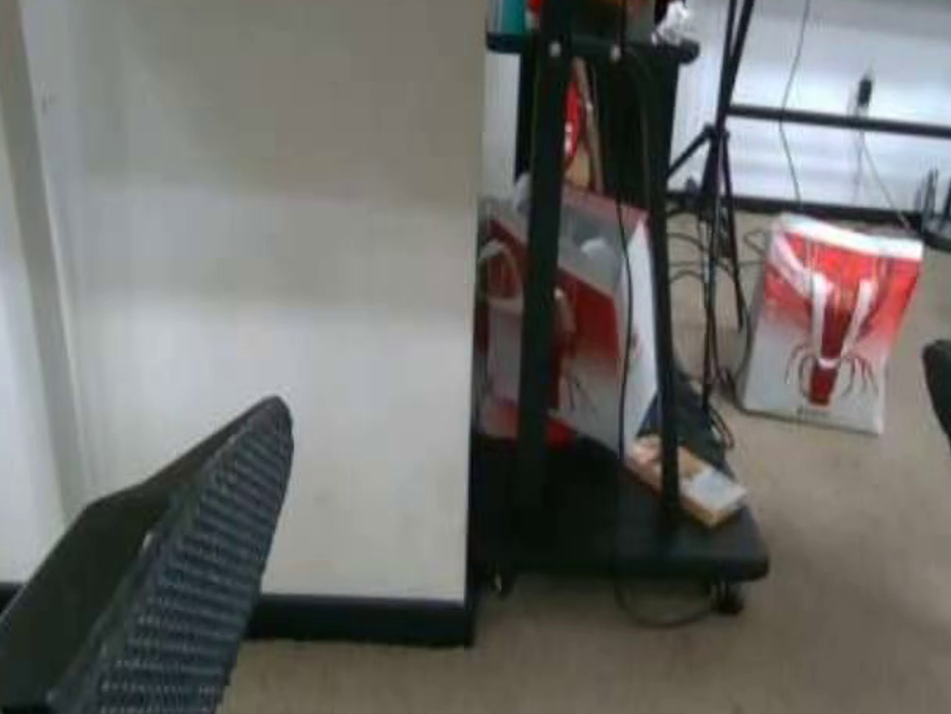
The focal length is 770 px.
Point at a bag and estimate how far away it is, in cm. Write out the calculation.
Location: (835, 291)
Endpoints: (752, 307), (893, 339)
Apparent size = √((893 − 752)² + (339 − 307)²) = 145 px
Actual size ≈ 26.9 cm
Depth = focal length × actual size / apparent size = 770 × 26.9 / 145 = 142.8 cm
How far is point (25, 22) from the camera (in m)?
0.74
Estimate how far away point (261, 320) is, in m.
0.84
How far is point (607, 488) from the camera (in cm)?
114.4
